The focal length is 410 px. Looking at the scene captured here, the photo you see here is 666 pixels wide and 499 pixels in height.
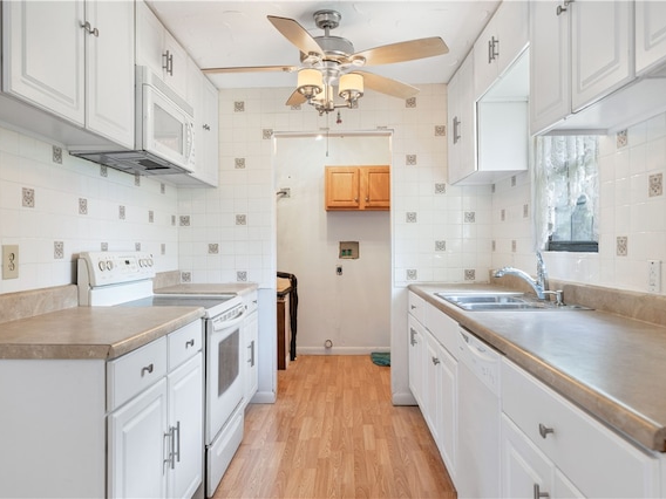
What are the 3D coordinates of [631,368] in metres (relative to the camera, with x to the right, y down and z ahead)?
(0.65, 0.26, 0.90)

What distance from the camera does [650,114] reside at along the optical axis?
57.7 inches

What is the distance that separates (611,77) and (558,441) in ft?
3.27

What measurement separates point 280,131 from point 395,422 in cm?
222

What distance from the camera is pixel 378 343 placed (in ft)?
14.7

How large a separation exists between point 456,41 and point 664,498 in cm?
239

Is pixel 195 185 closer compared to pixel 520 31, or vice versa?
pixel 520 31

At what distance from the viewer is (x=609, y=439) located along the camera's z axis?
73 centimetres

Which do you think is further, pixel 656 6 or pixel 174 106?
pixel 174 106

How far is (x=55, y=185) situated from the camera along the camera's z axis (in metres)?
1.74

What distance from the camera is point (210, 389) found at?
1.90 metres

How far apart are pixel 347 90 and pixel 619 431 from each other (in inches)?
65.5

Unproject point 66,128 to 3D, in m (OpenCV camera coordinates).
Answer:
(-0.98, -0.45, 1.48)

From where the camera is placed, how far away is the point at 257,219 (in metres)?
3.06

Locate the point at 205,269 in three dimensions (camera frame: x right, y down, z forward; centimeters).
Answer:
(-96, 15, 305)

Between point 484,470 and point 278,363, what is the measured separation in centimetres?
271

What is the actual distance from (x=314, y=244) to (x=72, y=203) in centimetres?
284

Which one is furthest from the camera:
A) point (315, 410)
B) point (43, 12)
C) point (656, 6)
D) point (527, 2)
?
point (315, 410)

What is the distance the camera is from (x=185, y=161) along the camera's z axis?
230cm

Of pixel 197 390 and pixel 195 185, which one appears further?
pixel 195 185

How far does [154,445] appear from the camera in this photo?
1.35 meters

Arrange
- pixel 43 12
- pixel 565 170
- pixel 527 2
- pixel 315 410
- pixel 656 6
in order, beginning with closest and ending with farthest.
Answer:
pixel 656 6 < pixel 43 12 < pixel 527 2 < pixel 565 170 < pixel 315 410

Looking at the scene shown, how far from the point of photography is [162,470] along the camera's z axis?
4.62ft
